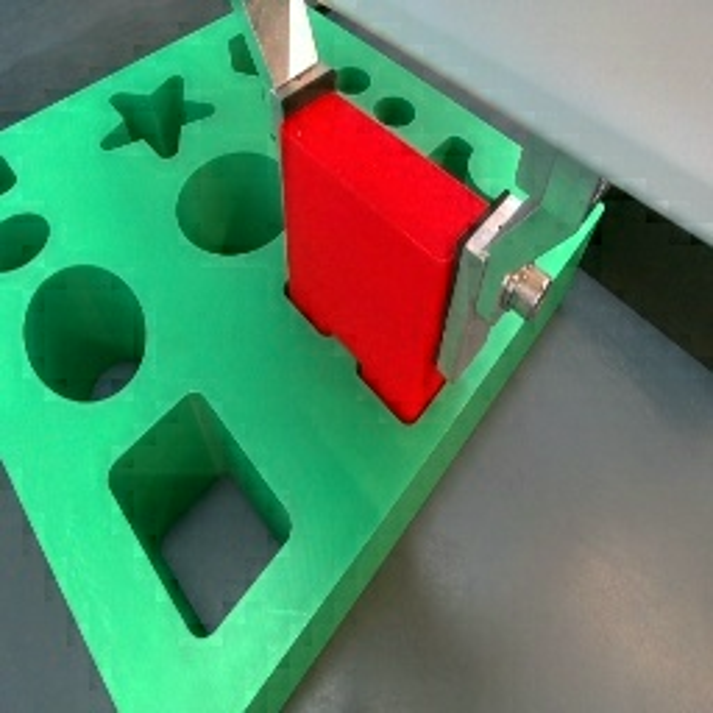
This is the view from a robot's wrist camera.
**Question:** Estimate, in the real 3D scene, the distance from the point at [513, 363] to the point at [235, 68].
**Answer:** 21.5 cm

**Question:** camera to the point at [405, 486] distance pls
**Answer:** 13.8 cm

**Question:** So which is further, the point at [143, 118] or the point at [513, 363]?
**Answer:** the point at [143, 118]

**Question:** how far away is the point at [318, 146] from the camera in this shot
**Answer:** 12.7 cm

